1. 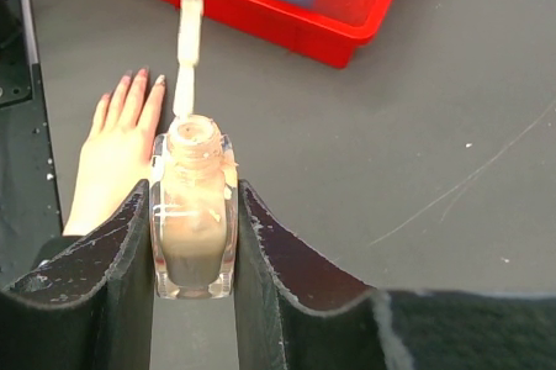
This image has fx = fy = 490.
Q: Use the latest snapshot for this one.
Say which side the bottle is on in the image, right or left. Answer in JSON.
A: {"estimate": "left"}
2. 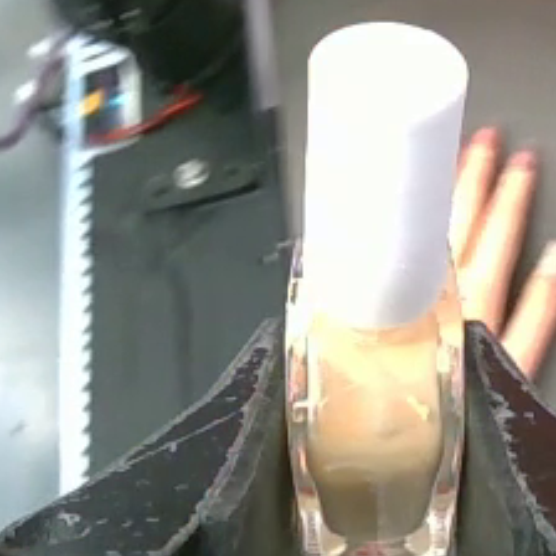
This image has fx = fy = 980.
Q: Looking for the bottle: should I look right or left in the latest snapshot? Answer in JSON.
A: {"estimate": "right"}
